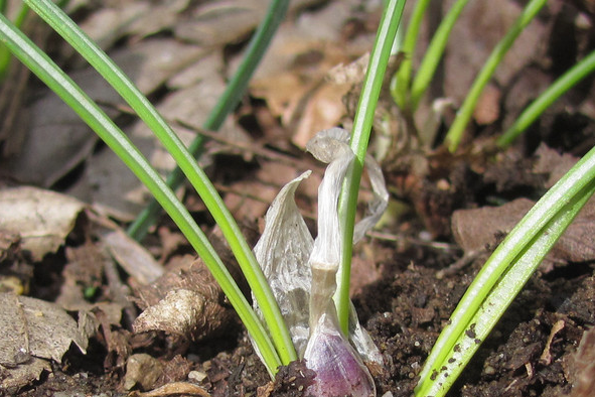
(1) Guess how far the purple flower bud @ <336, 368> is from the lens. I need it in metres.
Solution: 0.125 metres.
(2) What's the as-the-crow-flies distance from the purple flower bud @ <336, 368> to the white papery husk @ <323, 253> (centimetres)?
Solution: 1.7 centimetres.
